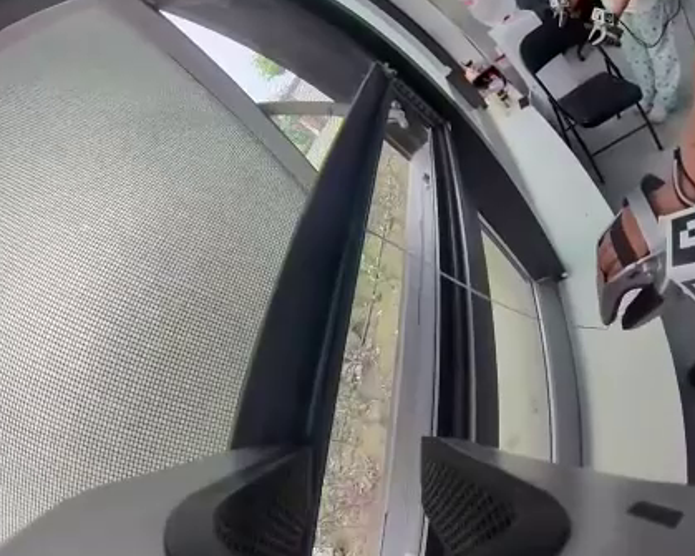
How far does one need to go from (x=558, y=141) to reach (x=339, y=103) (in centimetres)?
123.7

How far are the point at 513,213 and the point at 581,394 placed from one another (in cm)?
56.6

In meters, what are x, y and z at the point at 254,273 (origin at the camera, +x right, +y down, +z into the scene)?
(-0.165, -0.011, 0.439)

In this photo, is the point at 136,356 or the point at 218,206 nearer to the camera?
the point at 136,356

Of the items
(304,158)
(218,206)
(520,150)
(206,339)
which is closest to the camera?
(206,339)

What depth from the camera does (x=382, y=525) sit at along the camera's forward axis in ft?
0.579

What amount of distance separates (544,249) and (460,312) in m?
0.684

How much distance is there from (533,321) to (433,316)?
0.740 m

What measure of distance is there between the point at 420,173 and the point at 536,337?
0.676 meters

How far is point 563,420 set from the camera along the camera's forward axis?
1.573 ft

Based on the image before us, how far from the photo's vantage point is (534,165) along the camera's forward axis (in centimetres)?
104.1

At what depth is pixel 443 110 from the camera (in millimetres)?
443

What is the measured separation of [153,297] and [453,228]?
398 mm

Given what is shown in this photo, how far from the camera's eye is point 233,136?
471 mm

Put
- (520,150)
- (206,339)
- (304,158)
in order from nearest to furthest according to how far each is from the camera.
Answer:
(206,339)
(304,158)
(520,150)

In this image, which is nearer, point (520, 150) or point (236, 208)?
point (236, 208)

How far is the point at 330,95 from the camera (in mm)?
467

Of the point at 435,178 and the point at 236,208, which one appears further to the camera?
the point at 236,208

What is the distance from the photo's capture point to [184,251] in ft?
1.152

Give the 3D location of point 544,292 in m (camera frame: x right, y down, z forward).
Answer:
(0.684, 0.030, 0.725)

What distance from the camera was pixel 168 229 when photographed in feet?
1.106

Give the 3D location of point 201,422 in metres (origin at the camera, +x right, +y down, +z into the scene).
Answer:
(-0.214, 0.197, 0.295)

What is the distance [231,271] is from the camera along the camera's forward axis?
0.406 meters
